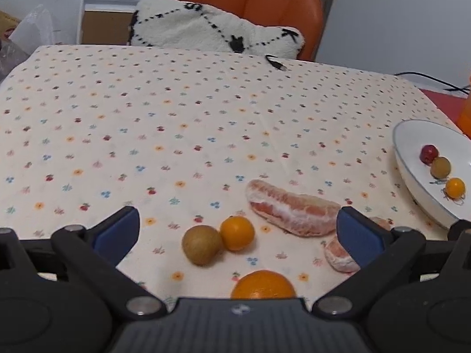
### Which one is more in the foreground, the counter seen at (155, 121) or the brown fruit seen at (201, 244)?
The brown fruit.

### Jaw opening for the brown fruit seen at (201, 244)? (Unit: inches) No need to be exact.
1 inch.

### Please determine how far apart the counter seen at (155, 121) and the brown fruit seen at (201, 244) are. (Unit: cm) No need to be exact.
17 centimeters.

